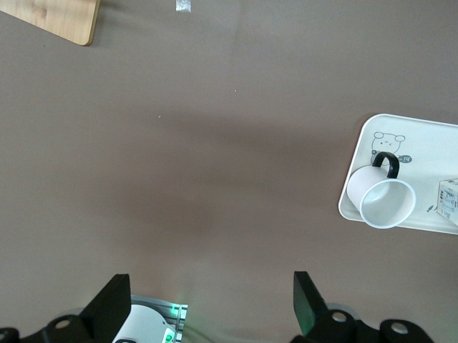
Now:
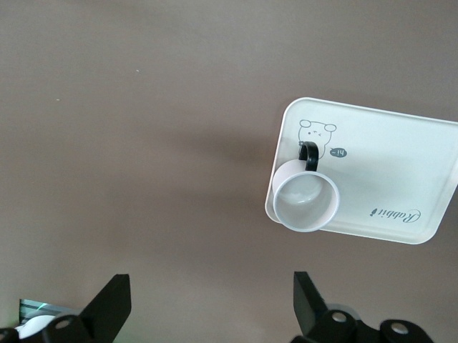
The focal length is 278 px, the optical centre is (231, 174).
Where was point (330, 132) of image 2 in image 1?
[399, 142]
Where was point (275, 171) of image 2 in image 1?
[351, 175]
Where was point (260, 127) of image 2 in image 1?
[339, 138]
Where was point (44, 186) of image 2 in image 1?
[139, 192]
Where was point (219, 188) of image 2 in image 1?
[298, 191]
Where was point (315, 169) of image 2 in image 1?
[396, 177]
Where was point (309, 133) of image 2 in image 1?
[381, 143]
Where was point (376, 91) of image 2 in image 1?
[443, 106]
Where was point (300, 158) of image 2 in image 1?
[374, 165]
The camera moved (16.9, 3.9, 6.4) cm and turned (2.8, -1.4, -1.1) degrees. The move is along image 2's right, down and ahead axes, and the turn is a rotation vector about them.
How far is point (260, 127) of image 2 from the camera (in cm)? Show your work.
Same point in image 1: (339, 138)
Lens distortion: small
Without the rotation = (339, 138) rotated by (-2.8, 1.4, 1.1) degrees = (347, 154)
Shift in x = 347 - 260 = 87 px
Pixels from centre = 347 - 231 = 116 px
Depth = (focal length * move right - pixels from centre * move ahead) / shift = (278 * 16.9 - 116 * 6.4) / 87 = (4698.2 - 742.4) / 87 = 3955.8 / 87 = 45.5 cm
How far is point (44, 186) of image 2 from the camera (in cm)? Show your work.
Same point in image 1: (139, 192)
Lens distortion: small
Without the rotation = (139, 192) rotated by (-2.8, 1.4, 1.1) degrees = (146, 204)
Shift in x = 146 - 44 = 102 px
Pixels from centre = 146 - 231 = -85 px
Depth = (focal length * move right - pixels from centre * move ahead) / shift = (278 * 16.9 - (-85) * 6.4) / 102 = (4698.2 - (-544)) / 102 = 5242.2 / 102 = 51.4 cm
